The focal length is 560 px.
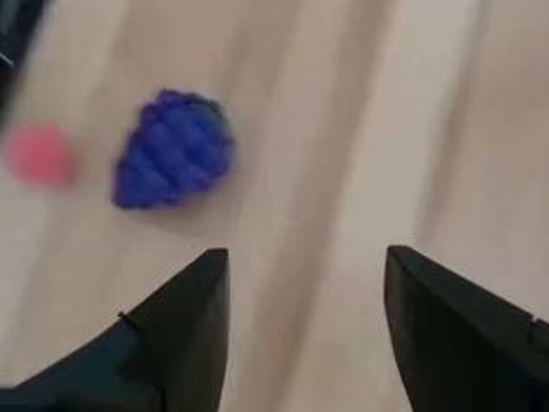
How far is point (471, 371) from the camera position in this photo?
0.07m

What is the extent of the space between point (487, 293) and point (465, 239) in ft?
0.62

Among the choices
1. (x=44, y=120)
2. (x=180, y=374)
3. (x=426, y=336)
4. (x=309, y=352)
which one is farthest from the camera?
(x=44, y=120)

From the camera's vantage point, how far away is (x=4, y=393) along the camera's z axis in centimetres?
3.5

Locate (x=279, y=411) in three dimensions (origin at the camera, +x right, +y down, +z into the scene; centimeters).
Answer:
(0.2, 9.2, 25.8)

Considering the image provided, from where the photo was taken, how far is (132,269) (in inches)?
10.71

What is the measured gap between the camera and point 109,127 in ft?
0.93

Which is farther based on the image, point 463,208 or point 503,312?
point 463,208

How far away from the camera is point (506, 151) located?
0.27 metres

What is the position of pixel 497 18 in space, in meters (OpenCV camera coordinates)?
(0.113, -0.096, 0.283)

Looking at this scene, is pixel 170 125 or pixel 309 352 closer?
pixel 170 125

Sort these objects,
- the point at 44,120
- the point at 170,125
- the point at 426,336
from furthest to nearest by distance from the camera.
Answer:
the point at 44,120 > the point at 170,125 > the point at 426,336

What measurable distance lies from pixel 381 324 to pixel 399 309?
17.1 cm

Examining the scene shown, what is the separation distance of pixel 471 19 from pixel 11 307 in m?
0.27

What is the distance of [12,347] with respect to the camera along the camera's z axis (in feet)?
0.88

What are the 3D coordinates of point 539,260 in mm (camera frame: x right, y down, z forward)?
(121, 25, 263)

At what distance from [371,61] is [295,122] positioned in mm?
50

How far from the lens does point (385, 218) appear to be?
26.9cm

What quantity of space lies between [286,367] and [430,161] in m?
0.12

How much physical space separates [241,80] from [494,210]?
13.8 centimetres

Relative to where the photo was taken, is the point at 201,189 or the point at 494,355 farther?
the point at 201,189

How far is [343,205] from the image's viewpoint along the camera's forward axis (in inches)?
10.69

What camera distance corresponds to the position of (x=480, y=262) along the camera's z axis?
0.26 m
